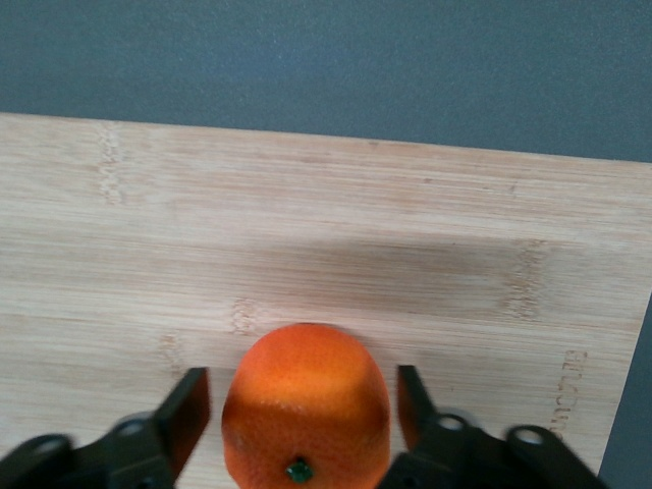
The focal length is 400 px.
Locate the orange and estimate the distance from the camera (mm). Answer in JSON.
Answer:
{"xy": [306, 408], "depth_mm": 135}

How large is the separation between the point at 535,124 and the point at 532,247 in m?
0.053

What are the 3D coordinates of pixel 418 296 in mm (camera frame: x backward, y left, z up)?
(-176, -40, -21)

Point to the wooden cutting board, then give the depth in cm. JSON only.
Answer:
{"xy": [336, 245], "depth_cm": 17.2}

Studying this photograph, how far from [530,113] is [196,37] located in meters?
0.146

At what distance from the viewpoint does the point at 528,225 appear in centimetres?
16.7

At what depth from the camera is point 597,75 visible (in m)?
0.164

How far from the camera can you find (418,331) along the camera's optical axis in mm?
180

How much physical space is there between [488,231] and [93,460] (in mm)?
159

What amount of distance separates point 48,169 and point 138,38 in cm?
6.9

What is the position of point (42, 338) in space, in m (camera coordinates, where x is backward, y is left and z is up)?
(-0.189, 0.139, -0.044)

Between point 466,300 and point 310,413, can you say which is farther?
point 466,300

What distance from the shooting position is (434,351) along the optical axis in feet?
0.598

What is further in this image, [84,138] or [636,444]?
[636,444]

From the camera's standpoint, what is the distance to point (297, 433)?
0.133 m

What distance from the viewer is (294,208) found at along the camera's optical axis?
0.169 m

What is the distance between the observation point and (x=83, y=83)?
171 mm

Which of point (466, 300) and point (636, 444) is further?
point (636, 444)

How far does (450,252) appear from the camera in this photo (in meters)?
0.171
